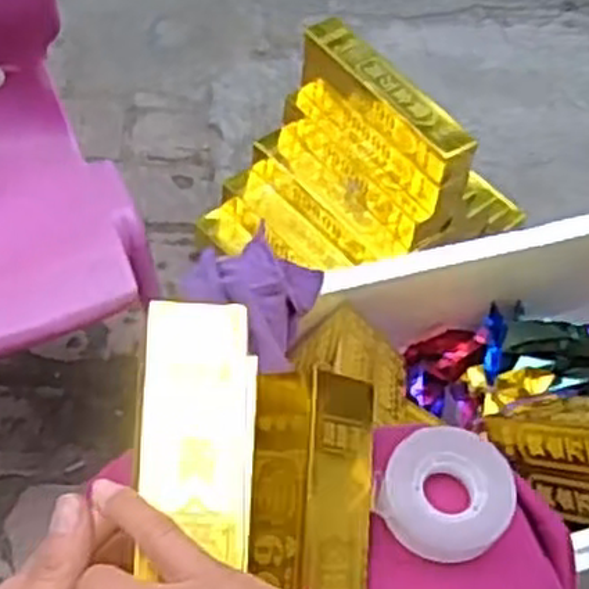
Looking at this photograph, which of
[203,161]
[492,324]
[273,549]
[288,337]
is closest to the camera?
[273,549]

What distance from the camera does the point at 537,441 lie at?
2.537 ft

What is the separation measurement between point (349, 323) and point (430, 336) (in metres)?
0.16

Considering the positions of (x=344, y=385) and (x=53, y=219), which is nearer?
(x=344, y=385)

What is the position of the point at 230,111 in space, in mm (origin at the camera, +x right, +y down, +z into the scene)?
(-86, -245, 1240)

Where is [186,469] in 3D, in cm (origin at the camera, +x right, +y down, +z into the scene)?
(-4.3, 7.0, 36.6)

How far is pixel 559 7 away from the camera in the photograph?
1.43m

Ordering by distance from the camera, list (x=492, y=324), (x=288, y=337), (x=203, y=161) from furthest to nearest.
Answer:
1. (x=203, y=161)
2. (x=492, y=324)
3. (x=288, y=337)

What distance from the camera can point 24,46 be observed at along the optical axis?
0.85m

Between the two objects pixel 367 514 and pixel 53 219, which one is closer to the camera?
pixel 367 514

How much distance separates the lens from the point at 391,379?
80.2cm

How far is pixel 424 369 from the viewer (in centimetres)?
94.3

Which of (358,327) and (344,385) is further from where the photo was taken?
(358,327)

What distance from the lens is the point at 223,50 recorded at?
1.31 meters

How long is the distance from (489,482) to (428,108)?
55.4 centimetres

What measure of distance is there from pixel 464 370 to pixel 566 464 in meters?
0.21

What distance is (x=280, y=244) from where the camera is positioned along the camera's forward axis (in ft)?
3.35

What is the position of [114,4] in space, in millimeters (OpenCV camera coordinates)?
(-264, -424, 1354)

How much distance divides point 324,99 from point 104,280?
0.34 meters

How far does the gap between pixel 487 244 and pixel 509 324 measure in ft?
0.42

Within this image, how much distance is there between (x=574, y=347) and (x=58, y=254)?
0.53 metres

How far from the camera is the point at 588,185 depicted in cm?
117.7

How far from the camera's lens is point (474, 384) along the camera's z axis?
0.93 metres
